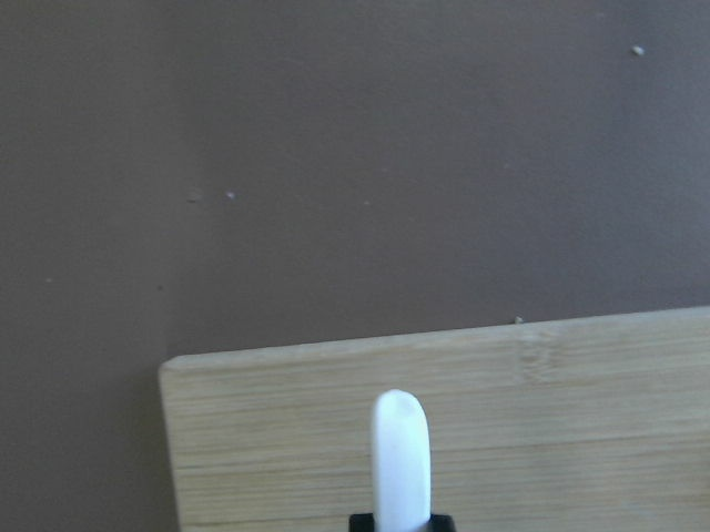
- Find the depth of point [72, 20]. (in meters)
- about 0.211 meters
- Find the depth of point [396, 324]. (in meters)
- about 0.206 meters
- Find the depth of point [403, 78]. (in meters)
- about 0.201 meters
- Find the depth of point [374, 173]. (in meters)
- about 0.204 meters
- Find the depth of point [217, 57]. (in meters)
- about 0.207 meters
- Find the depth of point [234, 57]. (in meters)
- about 0.206 meters
